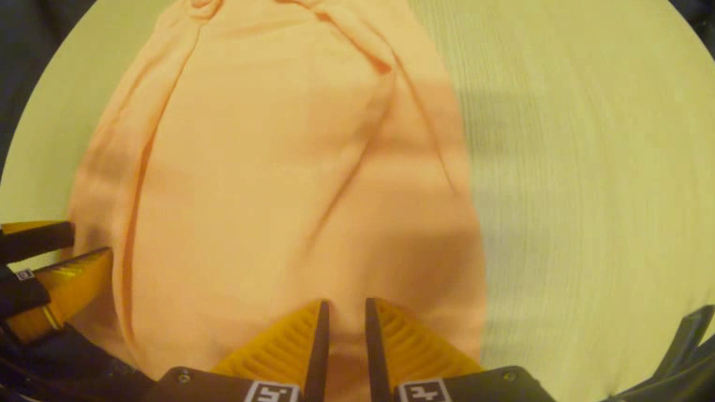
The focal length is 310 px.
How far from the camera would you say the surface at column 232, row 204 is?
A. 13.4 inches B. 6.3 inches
B. 6.3 inches

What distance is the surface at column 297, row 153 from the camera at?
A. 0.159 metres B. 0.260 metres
A. 0.159 metres

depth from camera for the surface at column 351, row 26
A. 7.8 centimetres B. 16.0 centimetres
B. 16.0 centimetres

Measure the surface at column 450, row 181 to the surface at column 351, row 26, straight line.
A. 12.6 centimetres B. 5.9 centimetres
A. 12.6 centimetres

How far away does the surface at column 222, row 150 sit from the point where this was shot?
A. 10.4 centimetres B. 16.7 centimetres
B. 16.7 centimetres

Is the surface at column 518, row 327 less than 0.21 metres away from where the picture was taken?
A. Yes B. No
A. Yes

